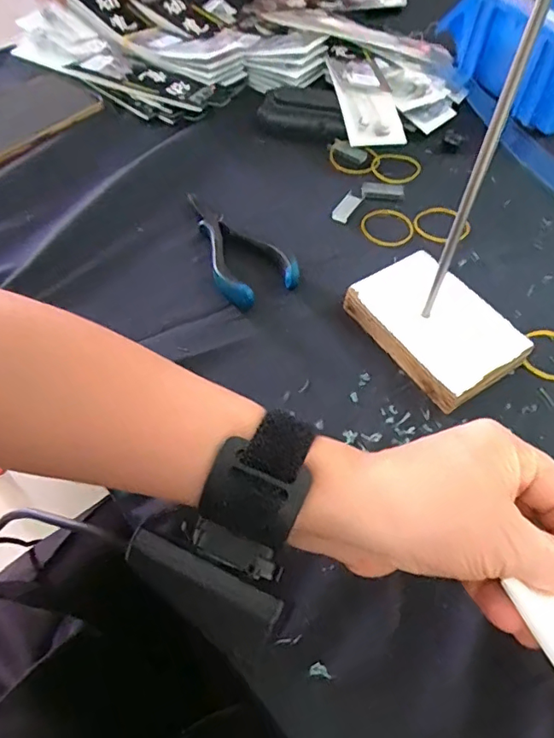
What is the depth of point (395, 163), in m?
0.444
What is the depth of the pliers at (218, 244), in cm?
37.0
